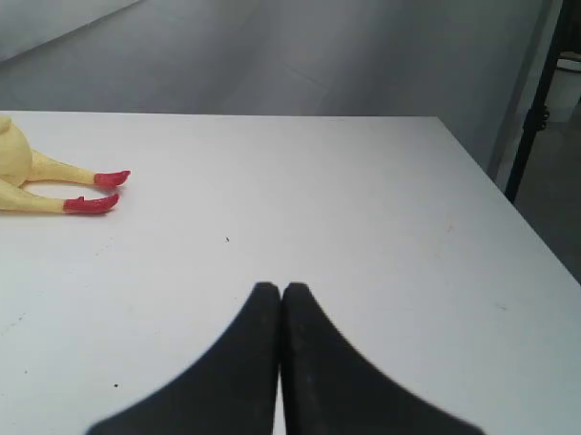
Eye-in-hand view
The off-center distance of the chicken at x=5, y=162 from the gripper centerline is 24.8 cm left.
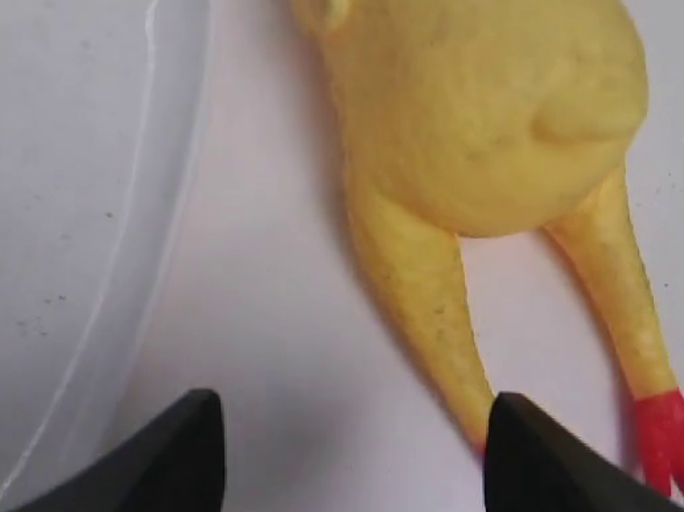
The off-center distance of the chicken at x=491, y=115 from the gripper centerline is 2.8 cm right.
